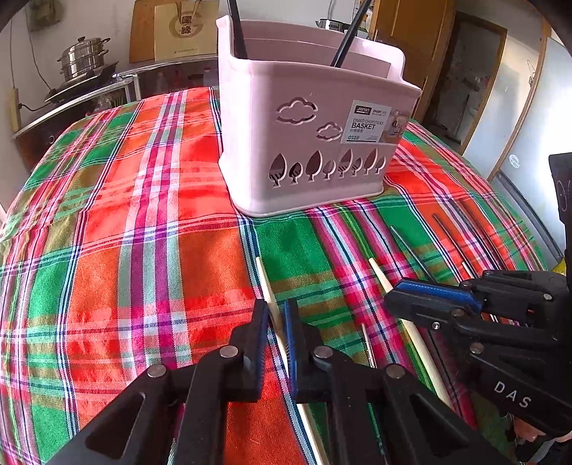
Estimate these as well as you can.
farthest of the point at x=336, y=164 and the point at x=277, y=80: the point at x=336, y=164
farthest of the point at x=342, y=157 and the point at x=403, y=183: the point at x=403, y=183
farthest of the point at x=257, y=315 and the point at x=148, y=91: the point at x=148, y=91
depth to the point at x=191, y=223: 15 cm
